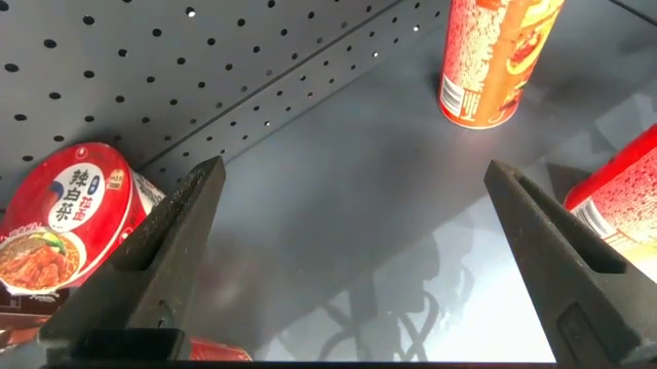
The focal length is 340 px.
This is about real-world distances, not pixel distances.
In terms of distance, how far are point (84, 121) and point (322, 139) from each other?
182mm

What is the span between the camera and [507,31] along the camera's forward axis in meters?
0.192

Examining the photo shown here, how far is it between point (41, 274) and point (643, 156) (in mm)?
333

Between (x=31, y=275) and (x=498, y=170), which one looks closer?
(x=498, y=170)

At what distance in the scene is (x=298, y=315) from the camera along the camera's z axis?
0.833 feet

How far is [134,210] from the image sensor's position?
0.684ft

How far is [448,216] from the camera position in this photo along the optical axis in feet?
0.857

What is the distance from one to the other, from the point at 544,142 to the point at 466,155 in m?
0.064

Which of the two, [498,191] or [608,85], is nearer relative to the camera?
[498,191]

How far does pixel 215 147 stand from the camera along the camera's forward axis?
30.4 centimetres

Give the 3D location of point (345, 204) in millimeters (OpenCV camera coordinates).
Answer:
(17, 12, 282)

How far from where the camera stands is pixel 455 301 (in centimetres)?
23.6

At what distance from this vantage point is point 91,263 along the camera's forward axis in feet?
0.616

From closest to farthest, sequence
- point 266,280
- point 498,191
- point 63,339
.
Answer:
1. point 63,339
2. point 498,191
3. point 266,280

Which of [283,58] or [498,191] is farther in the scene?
[283,58]

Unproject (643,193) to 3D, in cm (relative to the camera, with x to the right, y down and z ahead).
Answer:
(16.6, 0.1, 17.1)

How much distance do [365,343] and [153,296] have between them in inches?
7.70

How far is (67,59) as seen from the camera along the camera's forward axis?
0.196m

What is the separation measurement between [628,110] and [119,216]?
39.1 cm

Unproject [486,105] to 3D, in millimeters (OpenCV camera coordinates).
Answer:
(122, -65, 252)

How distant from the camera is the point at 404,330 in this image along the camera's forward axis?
0.772 ft

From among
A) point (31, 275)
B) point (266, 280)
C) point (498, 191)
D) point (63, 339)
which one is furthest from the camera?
point (266, 280)

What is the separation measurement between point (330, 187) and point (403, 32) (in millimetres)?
169
